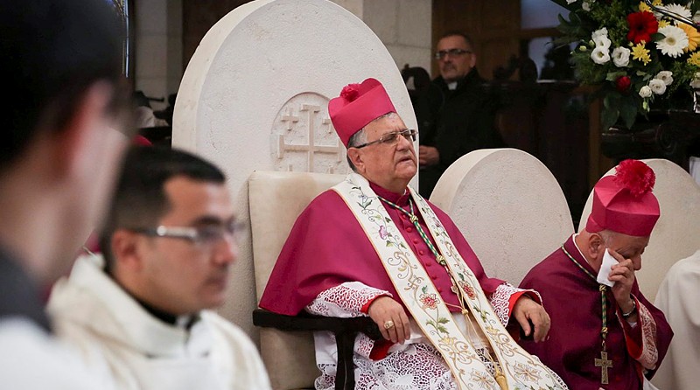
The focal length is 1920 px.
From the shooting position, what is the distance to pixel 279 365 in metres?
7.62

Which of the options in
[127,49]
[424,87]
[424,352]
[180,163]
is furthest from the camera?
[424,87]

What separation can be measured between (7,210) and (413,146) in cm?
720

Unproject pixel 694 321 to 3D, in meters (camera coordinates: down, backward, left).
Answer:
(0.65, -9.83, -1.76)

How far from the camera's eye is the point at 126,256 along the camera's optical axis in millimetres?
1876

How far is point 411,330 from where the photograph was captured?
24.3ft

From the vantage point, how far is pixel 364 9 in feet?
53.4

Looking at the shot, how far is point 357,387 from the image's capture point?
713 centimetres

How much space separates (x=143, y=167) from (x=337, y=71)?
7.00m

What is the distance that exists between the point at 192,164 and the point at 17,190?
1.74 ft

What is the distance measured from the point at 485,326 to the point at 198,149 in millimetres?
1355

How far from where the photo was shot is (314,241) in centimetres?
757

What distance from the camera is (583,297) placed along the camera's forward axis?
338 inches

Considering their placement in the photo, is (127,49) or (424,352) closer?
(127,49)

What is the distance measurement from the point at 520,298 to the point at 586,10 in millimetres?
3800

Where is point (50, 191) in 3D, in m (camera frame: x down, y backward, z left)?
(0.00, -1.47, 0.23)

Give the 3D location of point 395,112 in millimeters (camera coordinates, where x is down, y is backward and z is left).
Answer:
(-357, -8289, -194)

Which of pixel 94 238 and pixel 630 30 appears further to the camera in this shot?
pixel 630 30

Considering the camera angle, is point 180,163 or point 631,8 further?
point 631,8

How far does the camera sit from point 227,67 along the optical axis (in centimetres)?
781

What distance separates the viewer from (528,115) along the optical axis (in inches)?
723

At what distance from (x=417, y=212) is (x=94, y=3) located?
6.80 metres

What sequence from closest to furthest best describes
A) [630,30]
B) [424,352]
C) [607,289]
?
[424,352] < [607,289] < [630,30]
